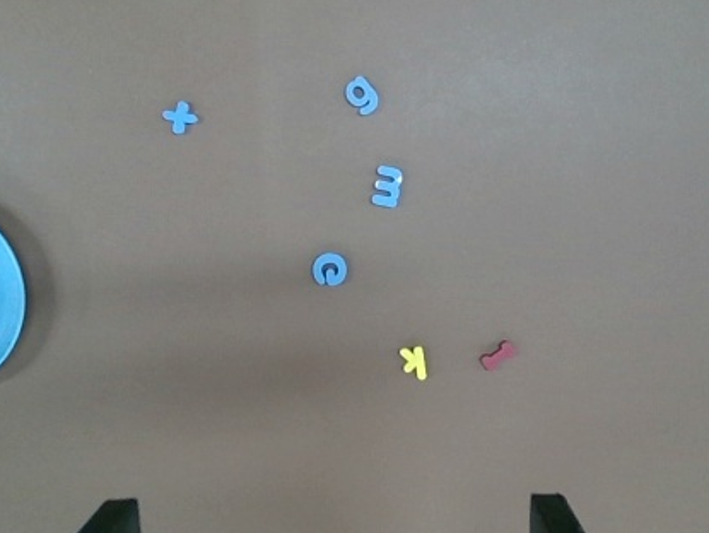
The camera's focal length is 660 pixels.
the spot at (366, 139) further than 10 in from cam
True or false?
True.
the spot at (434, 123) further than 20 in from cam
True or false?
True.
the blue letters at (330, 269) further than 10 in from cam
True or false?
True.
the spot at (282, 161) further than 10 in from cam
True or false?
True.
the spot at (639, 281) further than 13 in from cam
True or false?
True.
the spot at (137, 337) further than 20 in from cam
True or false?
True.
